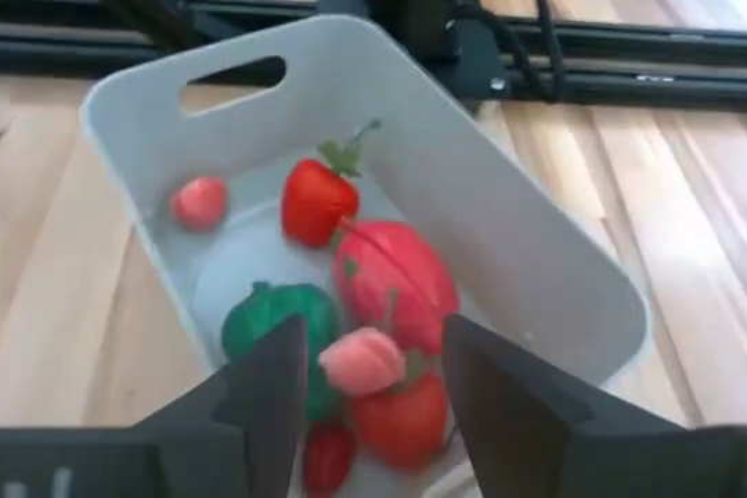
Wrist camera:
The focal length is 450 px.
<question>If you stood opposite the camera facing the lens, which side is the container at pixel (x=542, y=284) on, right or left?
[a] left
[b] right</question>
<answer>[a]</answer>
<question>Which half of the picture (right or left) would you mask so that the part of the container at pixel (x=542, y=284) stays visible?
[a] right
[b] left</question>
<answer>[b]</answer>
